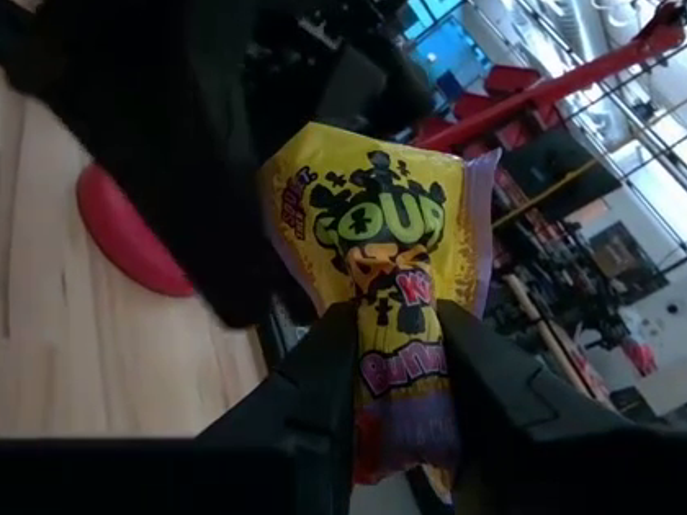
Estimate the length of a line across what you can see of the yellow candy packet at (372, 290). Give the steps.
Real size ~ 6.5 cm
Opposite edges: (363, 483), (379, 142)
Size in the image = sqrt((379 - 363)**2 + (483 - 142)**2) = 341 px
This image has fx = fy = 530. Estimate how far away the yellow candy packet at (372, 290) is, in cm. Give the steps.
Depth = focal length * real size / size in the image = 530 * 6.5 / 341 = 10.1 cm
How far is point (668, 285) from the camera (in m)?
4.220
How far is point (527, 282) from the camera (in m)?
2.923
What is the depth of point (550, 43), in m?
4.192
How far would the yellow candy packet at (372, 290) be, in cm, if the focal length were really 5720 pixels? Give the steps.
Depth = focal length * real size / size in the image = 5720 * 6.5 / 341 = 109.0 cm
